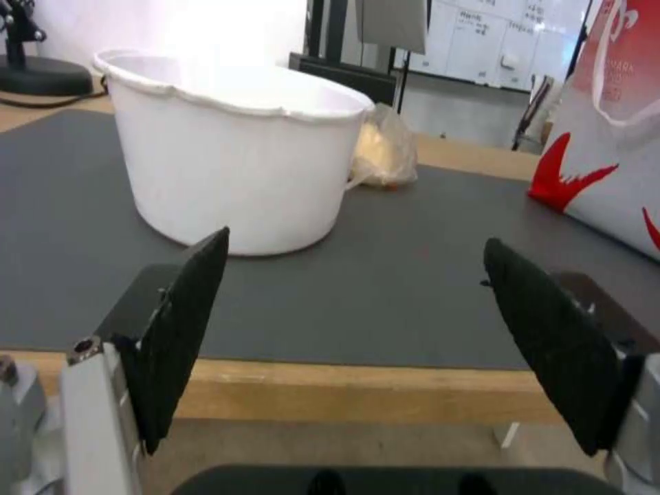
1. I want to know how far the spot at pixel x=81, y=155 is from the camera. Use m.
Approx. 0.363 metres
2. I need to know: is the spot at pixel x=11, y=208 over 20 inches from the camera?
No
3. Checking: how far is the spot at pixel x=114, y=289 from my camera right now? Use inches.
Approx. 8.5 inches
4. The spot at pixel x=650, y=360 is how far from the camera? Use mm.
Approx. 73 millimetres
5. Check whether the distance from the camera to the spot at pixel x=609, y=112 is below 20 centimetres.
No
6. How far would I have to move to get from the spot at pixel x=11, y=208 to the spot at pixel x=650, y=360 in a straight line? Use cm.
Approx. 37.6 centimetres
